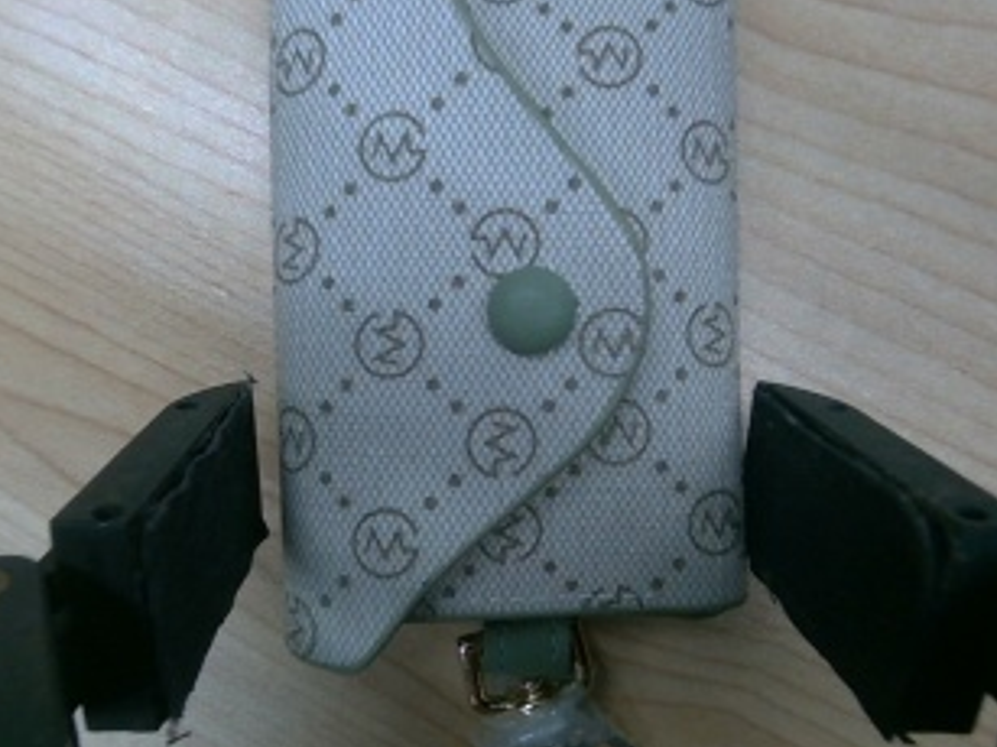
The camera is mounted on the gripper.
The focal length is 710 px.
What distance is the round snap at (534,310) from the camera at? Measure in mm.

86 mm

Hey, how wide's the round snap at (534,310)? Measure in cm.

1.0 cm

